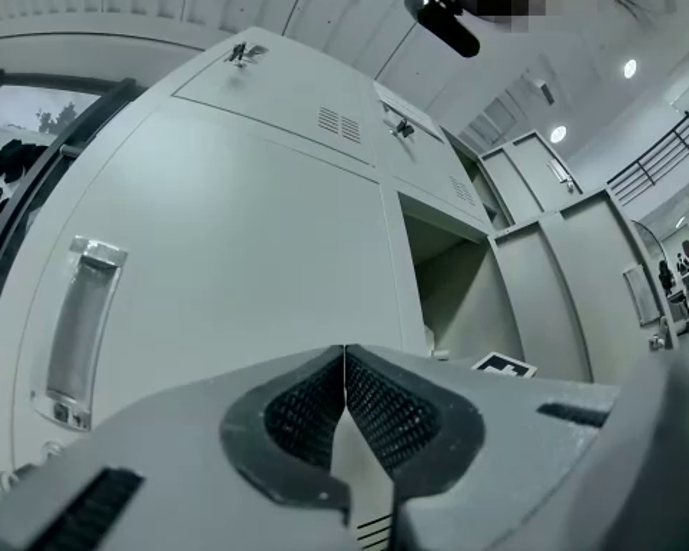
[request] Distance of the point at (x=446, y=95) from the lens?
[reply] 121.0 centimeters.
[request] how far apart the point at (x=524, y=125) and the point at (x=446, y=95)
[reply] 419.9 centimeters.
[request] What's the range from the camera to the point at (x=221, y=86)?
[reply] 18.0 centimeters.
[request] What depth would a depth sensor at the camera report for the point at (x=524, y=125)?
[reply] 321.0 centimeters.
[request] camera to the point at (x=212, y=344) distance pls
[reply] 11.3 centimeters.
